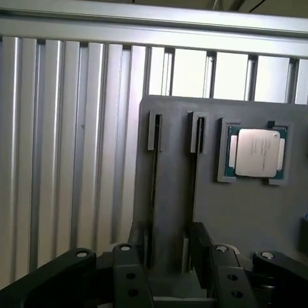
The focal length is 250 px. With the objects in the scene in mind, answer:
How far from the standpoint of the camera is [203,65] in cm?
24.2

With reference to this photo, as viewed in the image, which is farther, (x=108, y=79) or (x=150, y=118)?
(x=108, y=79)

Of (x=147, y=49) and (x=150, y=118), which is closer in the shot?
(x=150, y=118)

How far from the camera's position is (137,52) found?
9.44 inches

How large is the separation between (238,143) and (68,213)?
0.174 m

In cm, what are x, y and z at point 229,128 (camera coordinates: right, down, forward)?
(6.7, -2.2, 22.6)

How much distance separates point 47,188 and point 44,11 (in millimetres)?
167

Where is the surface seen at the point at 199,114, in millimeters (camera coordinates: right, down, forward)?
(38, -33, 212)

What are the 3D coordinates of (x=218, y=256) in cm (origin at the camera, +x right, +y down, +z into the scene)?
(2.6, 4.1, 10.0)

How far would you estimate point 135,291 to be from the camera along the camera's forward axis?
0.251 ft

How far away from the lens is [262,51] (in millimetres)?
243

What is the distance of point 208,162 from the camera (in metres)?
0.238

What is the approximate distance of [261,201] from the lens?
243mm

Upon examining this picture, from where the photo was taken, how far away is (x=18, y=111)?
24.0 cm

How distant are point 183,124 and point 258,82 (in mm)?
84

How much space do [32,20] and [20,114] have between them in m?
0.090

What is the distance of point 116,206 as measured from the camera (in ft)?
0.813

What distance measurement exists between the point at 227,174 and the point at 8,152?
209mm

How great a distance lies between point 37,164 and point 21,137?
0.029 metres

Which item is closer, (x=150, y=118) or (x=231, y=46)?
(x=150, y=118)

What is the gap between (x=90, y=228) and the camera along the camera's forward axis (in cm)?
24.8
